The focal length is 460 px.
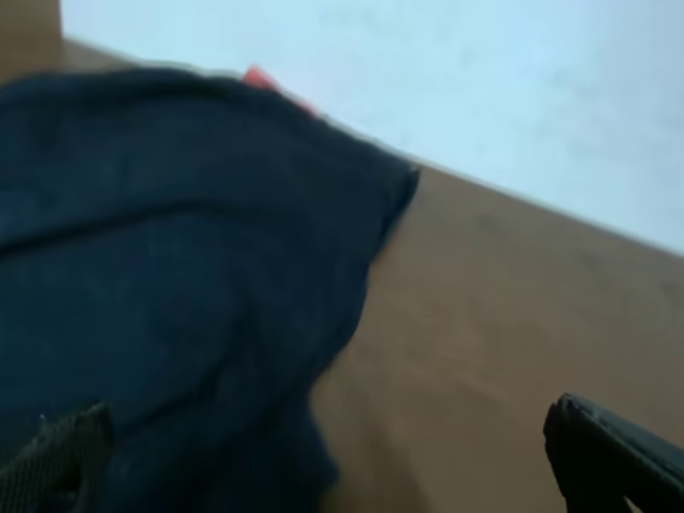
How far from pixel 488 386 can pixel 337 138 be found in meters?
0.265

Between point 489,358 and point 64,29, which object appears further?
point 64,29

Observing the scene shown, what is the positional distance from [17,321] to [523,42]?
1.707 feet

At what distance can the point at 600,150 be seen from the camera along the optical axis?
537mm

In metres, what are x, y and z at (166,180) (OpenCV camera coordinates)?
(-0.099, -0.043, 0.257)

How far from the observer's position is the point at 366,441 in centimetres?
25.8

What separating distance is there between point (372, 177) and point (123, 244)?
24.2 cm

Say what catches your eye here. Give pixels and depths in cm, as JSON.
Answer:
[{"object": "white wall", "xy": [515, 86], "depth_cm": 52.3}, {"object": "navy cloth", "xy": [116, 271], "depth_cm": 22.5}]

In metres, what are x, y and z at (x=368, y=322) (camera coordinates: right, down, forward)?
(0.019, 0.048, 0.335)

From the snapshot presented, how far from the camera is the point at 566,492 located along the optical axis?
0.089 metres

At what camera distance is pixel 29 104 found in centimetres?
28.7

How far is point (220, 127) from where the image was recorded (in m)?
0.325

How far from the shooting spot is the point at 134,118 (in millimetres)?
311

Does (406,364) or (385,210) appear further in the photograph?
(385,210)

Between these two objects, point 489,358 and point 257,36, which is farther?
point 257,36

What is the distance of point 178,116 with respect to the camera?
0.322m

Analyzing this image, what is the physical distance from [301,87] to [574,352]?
1.412ft

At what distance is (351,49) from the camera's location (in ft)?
1.787
